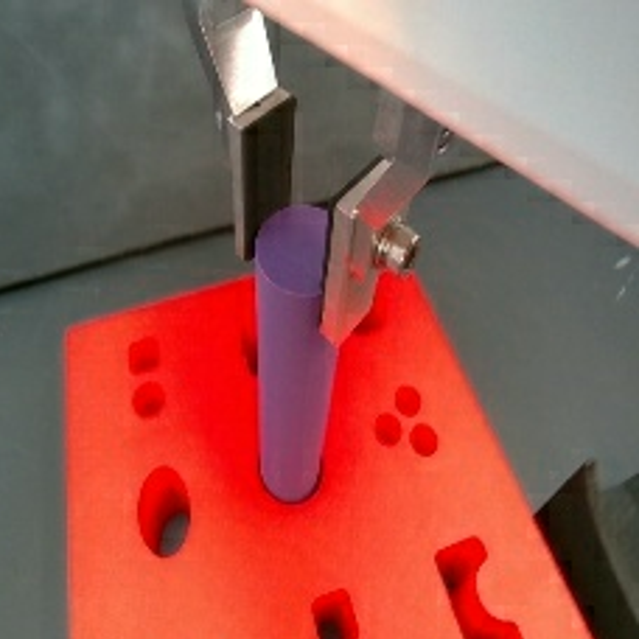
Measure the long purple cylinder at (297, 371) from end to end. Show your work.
Real size: about 11.9 cm
Edge pixels: (292, 208), (301, 500)
Apparent size = sqrt((301 - 292)^2 + (500 - 208)^2) = 292 px
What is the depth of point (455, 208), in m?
0.404
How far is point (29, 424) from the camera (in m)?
0.305
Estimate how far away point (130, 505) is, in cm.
22.7
